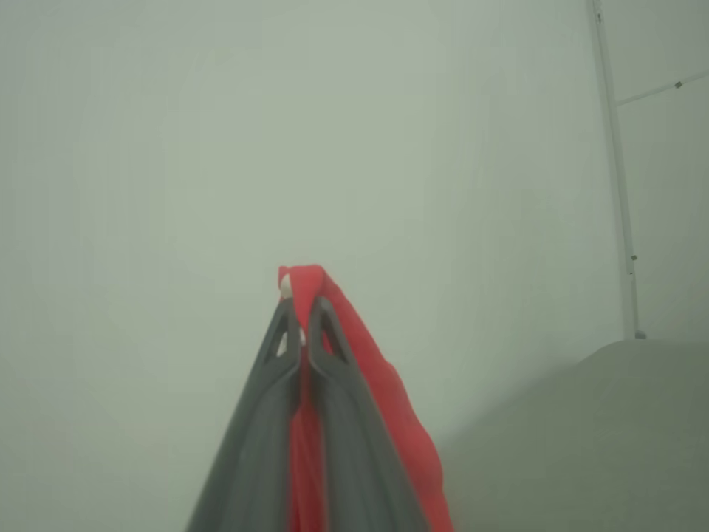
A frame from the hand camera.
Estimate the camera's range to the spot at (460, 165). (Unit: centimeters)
85.3 cm, roughly.
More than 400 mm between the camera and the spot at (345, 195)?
Yes
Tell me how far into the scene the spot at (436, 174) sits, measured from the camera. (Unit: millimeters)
820 mm from the camera.
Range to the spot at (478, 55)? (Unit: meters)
It's 0.917 m away.
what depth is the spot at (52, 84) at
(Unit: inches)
Approximately 17.0 in.
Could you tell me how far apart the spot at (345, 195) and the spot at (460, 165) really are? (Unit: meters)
Around 0.301 m, point to point.
